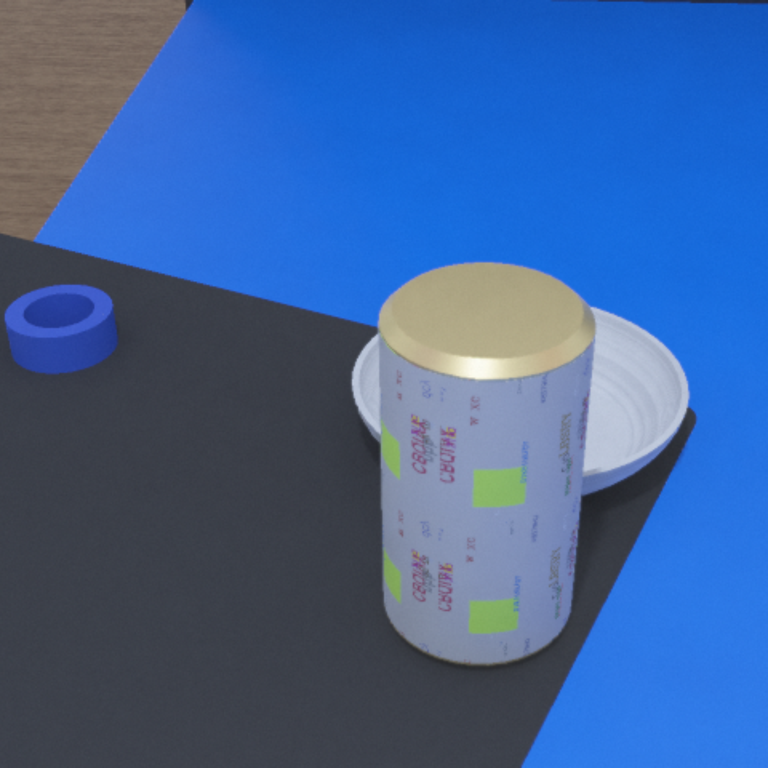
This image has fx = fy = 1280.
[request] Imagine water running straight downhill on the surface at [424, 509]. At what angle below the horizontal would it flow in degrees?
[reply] 90°
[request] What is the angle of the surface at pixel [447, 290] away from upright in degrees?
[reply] 90°
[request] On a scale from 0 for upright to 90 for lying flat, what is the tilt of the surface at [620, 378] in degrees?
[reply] 45°
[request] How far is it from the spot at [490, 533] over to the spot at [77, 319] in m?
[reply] 0.295m
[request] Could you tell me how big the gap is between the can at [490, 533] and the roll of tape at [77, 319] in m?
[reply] 0.198m
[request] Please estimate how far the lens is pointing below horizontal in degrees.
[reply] 34°
